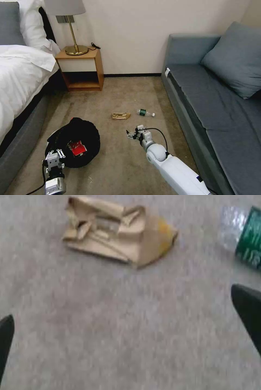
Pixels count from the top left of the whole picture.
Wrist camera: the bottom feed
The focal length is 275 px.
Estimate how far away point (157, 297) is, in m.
0.38
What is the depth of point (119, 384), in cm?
30.9
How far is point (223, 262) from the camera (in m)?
0.41
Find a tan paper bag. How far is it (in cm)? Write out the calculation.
Position in the image: (116, 229)
Edge pixels: (67, 215), (172, 246)
Apparent span = sqrt((172 - 67)^2 + (246 - 215)^2) = 109 px
Actual span ≈ 16.5 cm
Distance from the camera = focal length * actual span / apparent span = 275 * 16.5 / 109 = 41.6 cm
